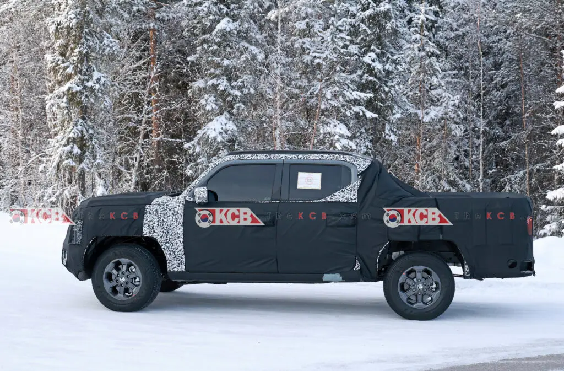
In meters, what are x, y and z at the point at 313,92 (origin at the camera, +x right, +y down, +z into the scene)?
(1.39, -4.16, 30.64)

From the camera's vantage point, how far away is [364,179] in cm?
834

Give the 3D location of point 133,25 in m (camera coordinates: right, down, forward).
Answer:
(-6.56, -7.05, 30.19)

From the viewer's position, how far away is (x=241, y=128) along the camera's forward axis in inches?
1115

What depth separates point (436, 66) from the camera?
109 ft

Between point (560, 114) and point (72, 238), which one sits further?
point (560, 114)

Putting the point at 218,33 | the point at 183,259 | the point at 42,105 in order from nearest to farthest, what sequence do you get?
the point at 183,259, the point at 218,33, the point at 42,105

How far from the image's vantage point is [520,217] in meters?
7.98

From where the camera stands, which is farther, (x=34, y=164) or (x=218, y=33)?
(x=34, y=164)

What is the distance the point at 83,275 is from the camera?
346 inches

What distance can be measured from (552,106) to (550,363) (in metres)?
30.2

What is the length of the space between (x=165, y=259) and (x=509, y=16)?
102 ft

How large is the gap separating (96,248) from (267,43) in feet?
78.2

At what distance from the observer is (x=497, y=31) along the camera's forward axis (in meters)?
38.8

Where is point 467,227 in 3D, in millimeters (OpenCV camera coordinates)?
(2172, 491, 8039)

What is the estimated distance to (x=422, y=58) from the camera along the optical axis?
109 ft

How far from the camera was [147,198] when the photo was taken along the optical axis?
8602mm

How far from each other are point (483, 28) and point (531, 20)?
525 cm

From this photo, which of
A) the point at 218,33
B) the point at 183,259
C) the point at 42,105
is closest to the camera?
the point at 183,259

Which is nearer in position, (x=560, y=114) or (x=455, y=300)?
(x=455, y=300)

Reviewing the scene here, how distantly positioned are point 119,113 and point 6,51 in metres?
6.60

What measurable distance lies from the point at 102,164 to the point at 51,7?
20.0 feet

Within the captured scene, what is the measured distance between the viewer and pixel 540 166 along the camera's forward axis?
34812 mm
